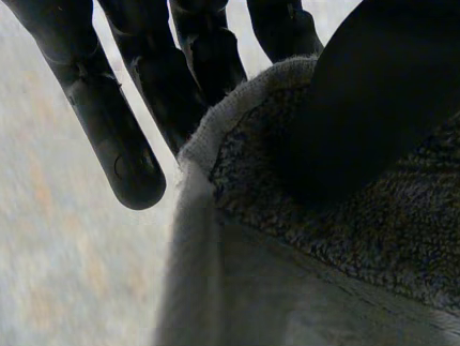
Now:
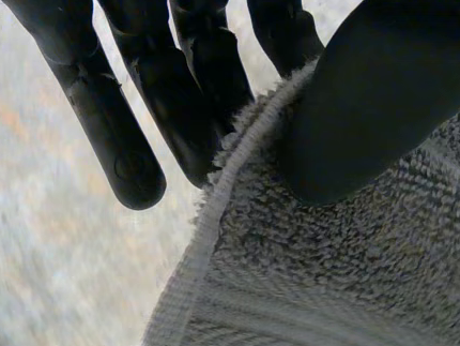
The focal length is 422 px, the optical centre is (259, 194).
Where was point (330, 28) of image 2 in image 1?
hidden
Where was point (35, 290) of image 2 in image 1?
out of view
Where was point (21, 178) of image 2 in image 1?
[30, 252]
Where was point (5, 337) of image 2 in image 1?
out of view
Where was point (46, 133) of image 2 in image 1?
[69, 216]
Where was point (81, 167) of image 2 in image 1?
[90, 257]
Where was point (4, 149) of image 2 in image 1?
[25, 220]
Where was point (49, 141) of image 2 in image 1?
[69, 224]
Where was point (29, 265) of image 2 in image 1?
[2, 343]
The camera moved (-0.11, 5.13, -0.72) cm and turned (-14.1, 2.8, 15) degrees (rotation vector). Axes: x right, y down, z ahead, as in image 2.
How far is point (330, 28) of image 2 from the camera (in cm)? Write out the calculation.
In image 1: hidden, so can't triangulate
Depth ~ 74.7 cm
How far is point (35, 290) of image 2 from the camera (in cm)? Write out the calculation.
In image 1: out of view, so can't triangulate
Depth ~ 65.6 cm
